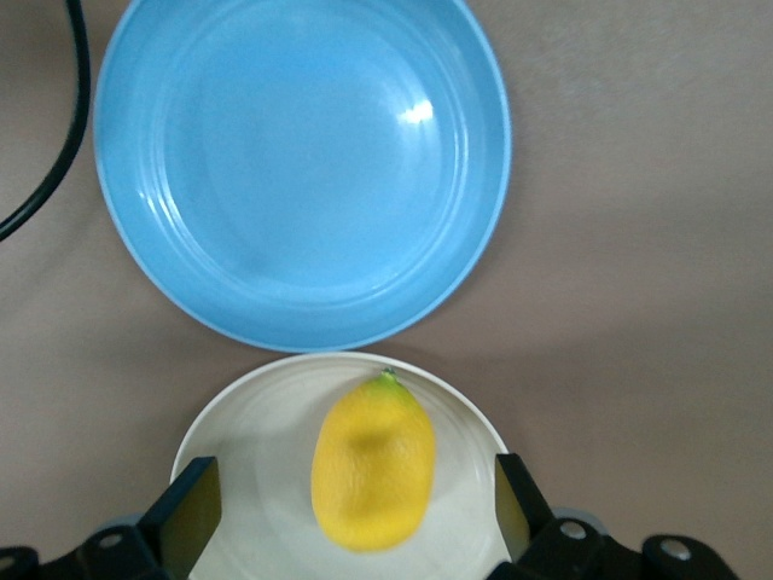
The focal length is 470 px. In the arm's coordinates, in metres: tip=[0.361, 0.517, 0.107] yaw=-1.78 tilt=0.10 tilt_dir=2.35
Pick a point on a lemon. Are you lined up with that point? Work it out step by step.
Lemon: at (372, 467)
Where the gripper would land: (373, 386)
Offset right in the image ≈ 0.001 m
Offset up in the image ≈ -0.029 m
Image right, in the arm's axes = (cos(yaw), sin(yaw)) = (cos(-1.78), sin(-1.78)) = (-0.208, -0.978)
Image up, in the arm's axes = (-sin(yaw), cos(yaw)) = (0.978, -0.208)
Move = offset right * image right + offset up * image up = 0.001 * (-0.208, -0.978) + (-0.029) * (0.978, -0.208) = (-0.029, 0.005) m
Goal = tip + move = (0.361, 0.517) + (-0.029, 0.005) = (0.332, 0.522) m
Distance to move = sqrt((-0.029)^2 + 0.005^2) = 0.029 m
Lined up (within 0.02 m)? 0.029 >= 0.02, so no
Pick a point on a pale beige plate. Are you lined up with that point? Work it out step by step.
Pale beige plate: at (249, 441)
Where the gripper would land: (373, 386)
Offset right in the image ≈ -0.076 m
Offset up in the image ≈ -0.047 m
Image right, in the arm's axes = (cos(yaw), sin(yaw)) = (cos(-1.78), sin(-1.78)) = (-0.208, -0.978)
Image up, in the arm's axes = (-sin(yaw), cos(yaw)) = (0.978, -0.208)
Move = offset right * image right + offset up * image up = -0.076 * (-0.208, -0.978) + (-0.047) * (0.978, -0.208) = (-0.030, 0.084) m
Goal = tip + move = (0.361, 0.517) + (-0.030, 0.084) = (0.331, 0.601) m
Distance to move = sqrt((-0.030)^2 + 0.084^2) = 0.089 m
Lined up (within 0.02 m)? 0.089 >= 0.02, so no
